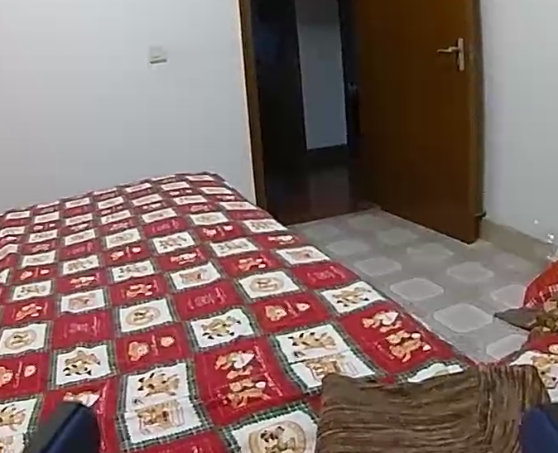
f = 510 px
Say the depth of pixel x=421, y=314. 1.788 metres
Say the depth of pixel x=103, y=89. 2.253 metres
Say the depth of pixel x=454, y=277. 2.072 metres
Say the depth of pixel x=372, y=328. 0.619 metres
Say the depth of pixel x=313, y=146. 4.516 metres
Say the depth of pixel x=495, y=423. 0.361 metres
